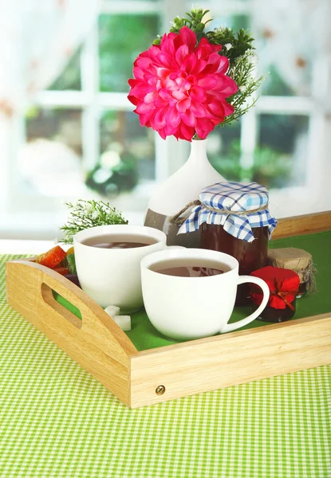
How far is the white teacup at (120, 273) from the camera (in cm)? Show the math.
Edges: (73, 247), (166, 247)
Real size ≈ 13.4 cm
Size in the image = 166 - 73 = 93 px
Focal length ≈ 700 px
Depth = focal length * real size / size in the image = 700 * 13.4 / 93 = 100.9 cm
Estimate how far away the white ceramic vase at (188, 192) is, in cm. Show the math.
Edges: (206, 140), (167, 243)
Real size ≈ 18.4 cm
Size in the image = sqrt((206 - 167)^2 + (243 - 140)^2) = 110 px
Depth = focal length * real size / size in the image = 700 * 18.4 / 110 = 117.1 cm
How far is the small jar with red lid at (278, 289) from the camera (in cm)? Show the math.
Edges: (274, 266), (274, 322)
Real size ≈ 7.9 cm
Size in the image = 322 - 266 = 56 px
Depth = focal length * real size / size in the image = 700 * 7.9 / 56 = 98.8 cm
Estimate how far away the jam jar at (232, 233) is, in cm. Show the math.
Edges: (174, 222), (277, 222)
Real size ≈ 15.3 cm
Size in the image = 277 - 174 = 103 px
Depth = focal length * real size / size in the image = 700 * 15.3 / 103 = 104.0 cm
